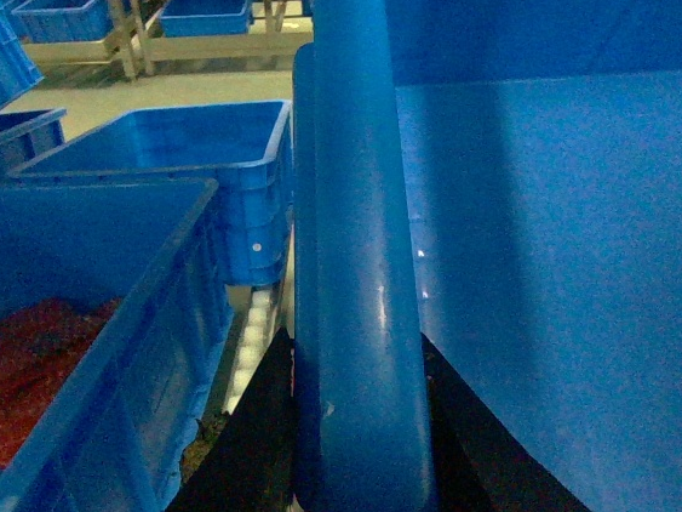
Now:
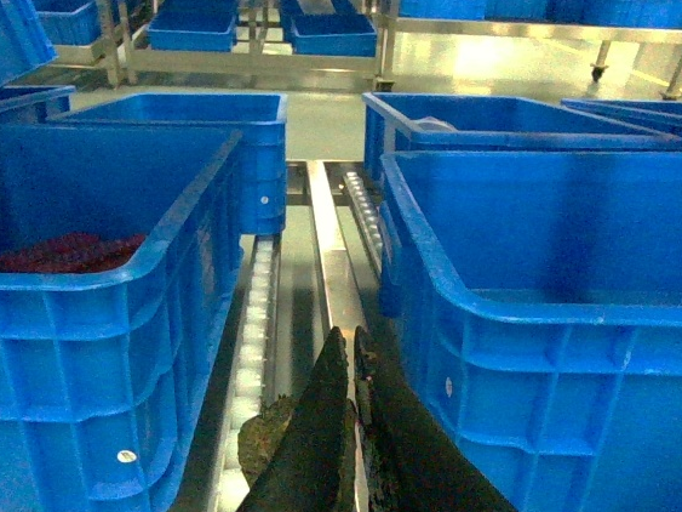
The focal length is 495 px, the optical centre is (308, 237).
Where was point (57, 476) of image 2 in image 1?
out of view
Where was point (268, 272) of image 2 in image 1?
[260, 340]
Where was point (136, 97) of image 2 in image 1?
[129, 116]
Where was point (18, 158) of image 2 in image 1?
out of view
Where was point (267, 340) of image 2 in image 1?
hidden
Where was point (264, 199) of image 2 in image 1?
[257, 247]
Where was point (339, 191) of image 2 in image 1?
hidden
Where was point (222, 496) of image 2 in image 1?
out of view
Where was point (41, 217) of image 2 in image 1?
[12, 284]
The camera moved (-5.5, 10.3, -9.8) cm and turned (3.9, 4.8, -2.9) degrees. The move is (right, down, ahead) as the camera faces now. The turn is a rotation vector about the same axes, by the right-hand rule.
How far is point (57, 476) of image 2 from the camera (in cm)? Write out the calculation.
In image 1: out of view, so can't triangulate
Depth ≈ 26.0 cm
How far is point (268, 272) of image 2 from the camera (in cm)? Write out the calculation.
In image 1: (260, 340)
Lens distortion: small
With the camera's turn undone = (260, 340) rotated by (-3.9, -4.8, 2.9) degrees = (210, 374)
Parallax in y = 374 − 272 = 102 px
Pixels from centre = 374 − 237 = 137 px
Depth = (focal length × move down − pixels from centre × move ahead) ÷ parallax = (495 × 10.3 − 137 × (-9.8)) ÷ 102 = (5098.5 − (-1342.6)) ÷ 102 = 6441.1 ÷ 102 = 63.1 cm
